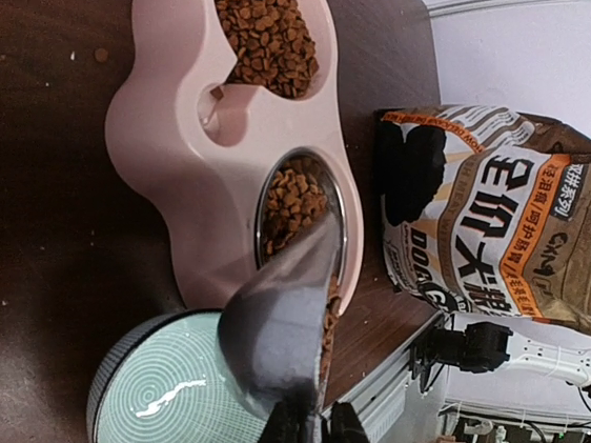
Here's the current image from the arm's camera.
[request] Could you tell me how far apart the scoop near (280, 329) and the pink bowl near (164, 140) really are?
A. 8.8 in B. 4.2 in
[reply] B
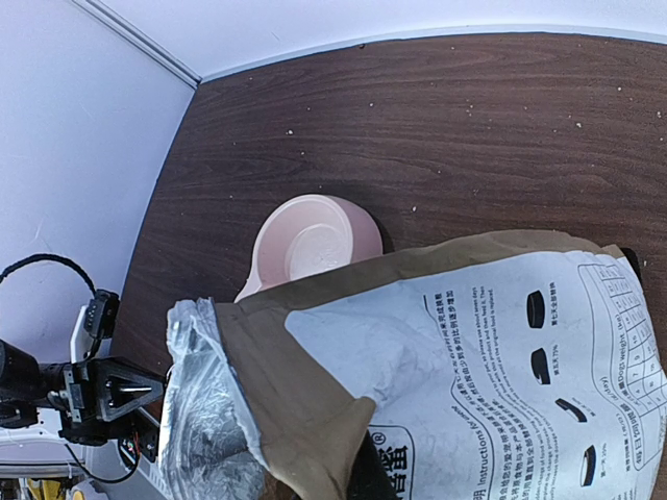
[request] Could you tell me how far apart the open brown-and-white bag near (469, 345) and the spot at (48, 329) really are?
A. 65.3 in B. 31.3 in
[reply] B
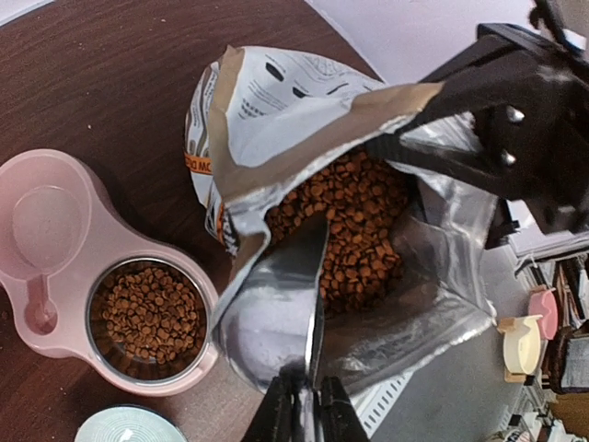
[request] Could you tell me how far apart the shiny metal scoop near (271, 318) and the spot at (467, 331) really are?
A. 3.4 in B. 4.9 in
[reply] B
